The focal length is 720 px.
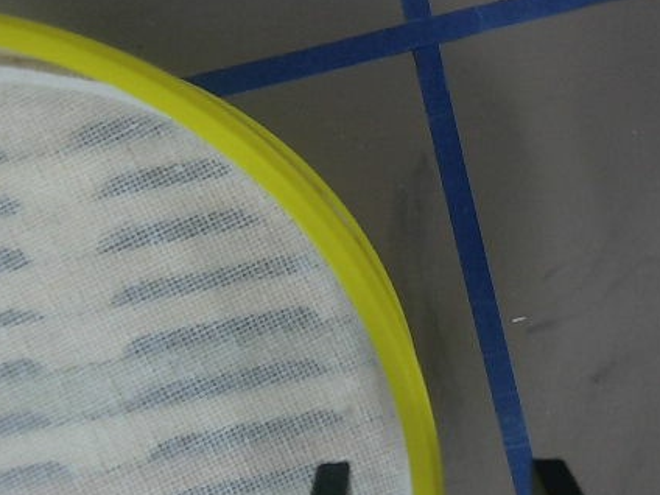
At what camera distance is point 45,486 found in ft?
0.637

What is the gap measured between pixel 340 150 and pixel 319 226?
122 mm

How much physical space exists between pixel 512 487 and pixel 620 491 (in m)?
0.042

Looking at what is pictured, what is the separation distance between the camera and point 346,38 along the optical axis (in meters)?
0.267

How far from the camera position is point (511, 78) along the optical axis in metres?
0.265

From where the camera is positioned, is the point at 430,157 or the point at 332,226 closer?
the point at 332,226

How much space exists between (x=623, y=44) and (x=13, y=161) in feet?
0.692

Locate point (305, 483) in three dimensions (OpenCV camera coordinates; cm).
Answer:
(-0.6, 6.1, 18.9)

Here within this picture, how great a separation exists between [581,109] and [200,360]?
16.9 centimetres

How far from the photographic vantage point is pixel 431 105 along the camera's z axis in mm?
267

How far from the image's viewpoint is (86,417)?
0.193 m

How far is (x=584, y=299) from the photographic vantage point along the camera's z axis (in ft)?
0.884

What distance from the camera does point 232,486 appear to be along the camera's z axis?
19.2 centimetres

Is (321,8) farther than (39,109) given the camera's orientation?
Yes

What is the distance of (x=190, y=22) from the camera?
0.884 feet

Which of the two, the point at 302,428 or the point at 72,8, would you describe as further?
the point at 72,8

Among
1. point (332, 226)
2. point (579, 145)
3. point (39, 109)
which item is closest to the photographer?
point (332, 226)

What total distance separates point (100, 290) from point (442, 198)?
0.132 m

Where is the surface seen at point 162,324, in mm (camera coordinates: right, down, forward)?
(-43, 20, 191)

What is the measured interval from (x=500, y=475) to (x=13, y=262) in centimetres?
18.9

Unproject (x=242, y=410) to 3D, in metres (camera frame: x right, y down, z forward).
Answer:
(-0.023, 0.042, 0.191)

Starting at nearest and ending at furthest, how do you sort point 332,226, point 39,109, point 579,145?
1. point 332,226
2. point 39,109
3. point 579,145

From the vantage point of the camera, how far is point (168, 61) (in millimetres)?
271
